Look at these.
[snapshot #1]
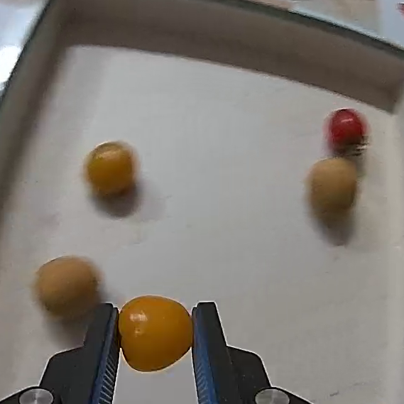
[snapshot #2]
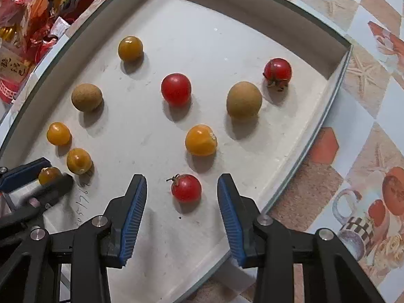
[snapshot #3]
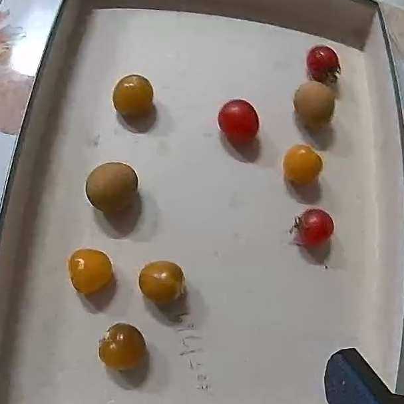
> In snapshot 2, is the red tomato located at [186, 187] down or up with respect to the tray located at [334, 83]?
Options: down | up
down
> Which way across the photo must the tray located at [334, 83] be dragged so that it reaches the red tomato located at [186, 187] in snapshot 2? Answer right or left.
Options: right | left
left
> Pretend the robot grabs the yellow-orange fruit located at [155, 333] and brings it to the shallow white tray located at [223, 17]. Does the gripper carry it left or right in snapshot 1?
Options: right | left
right
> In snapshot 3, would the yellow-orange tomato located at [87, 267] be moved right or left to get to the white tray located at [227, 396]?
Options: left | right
right
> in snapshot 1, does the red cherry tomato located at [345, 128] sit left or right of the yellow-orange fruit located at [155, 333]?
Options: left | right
right
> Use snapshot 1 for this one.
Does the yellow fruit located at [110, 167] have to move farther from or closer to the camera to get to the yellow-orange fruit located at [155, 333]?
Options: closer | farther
closer
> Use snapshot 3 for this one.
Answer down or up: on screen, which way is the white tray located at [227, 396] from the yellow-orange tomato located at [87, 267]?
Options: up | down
down
